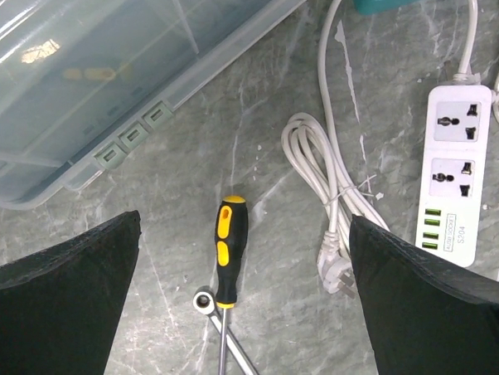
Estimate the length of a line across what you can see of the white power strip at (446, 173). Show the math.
Real size ≈ 4.8 cm
Edges: (423, 171), (482, 177)
Apparent size = √((482 − 423)² + (177 − 171)²) = 59 px
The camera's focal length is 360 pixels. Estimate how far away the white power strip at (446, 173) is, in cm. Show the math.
Depth = focal length × real size / apparent size = 360 × 4.8 / 59 = 29.3 cm
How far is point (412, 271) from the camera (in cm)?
8.8
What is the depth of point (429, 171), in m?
0.314
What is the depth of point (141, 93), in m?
0.214
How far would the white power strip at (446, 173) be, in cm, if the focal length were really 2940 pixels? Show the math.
Depth = focal length × real size / apparent size = 2940 × 4.8 / 59 = 239.2 cm
